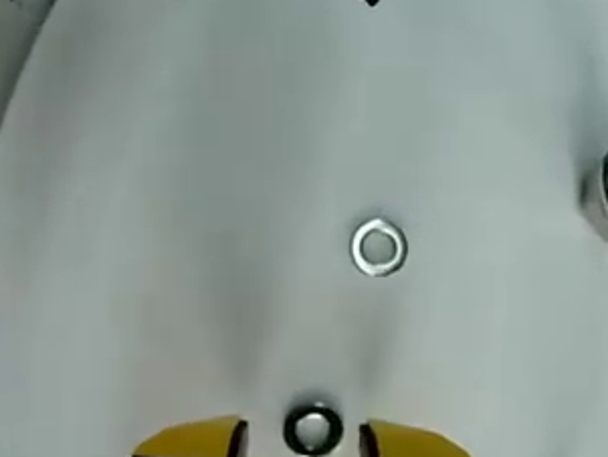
(1) To pick up the small silver metal washer, how wide is it across? I need it in cm. Leave out the unit.
Solution: 1.8
(2) Find the real distance, not the image one, between the small silver metal washer @ [358, 257] and the white table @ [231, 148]. I need it in cm. Leave out the unit.
Solution: 5.7
(3) Camera-to-small silver metal washer range? I need it in cm. Leave out the unit.
Solution: 13.5
